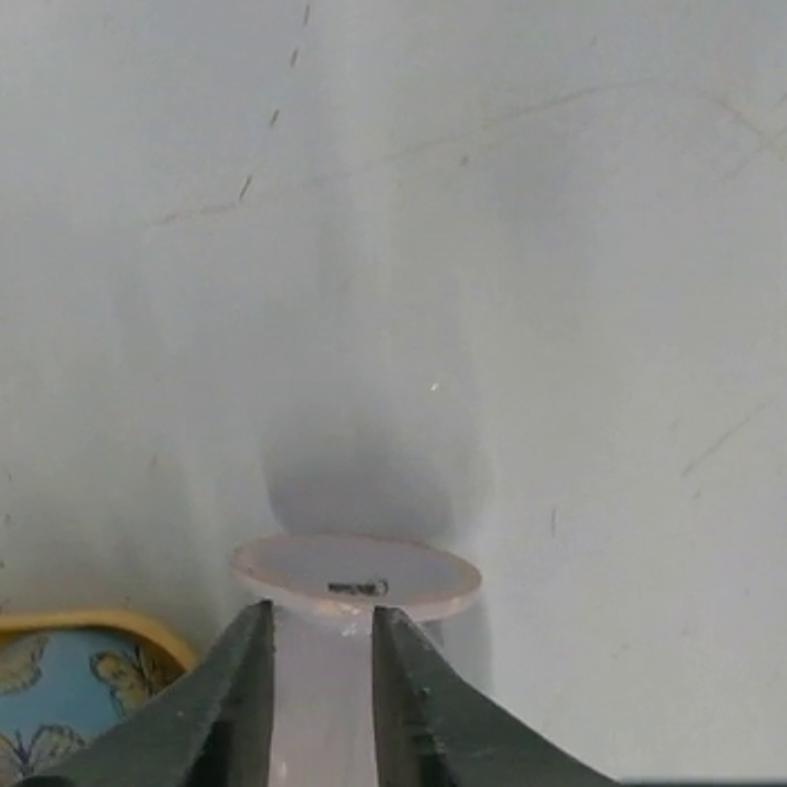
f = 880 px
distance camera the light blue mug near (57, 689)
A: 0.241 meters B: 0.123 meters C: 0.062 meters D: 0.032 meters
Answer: A: 0.241 meters
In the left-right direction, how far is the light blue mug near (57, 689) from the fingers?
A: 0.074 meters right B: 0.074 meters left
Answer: B: 0.074 meters left
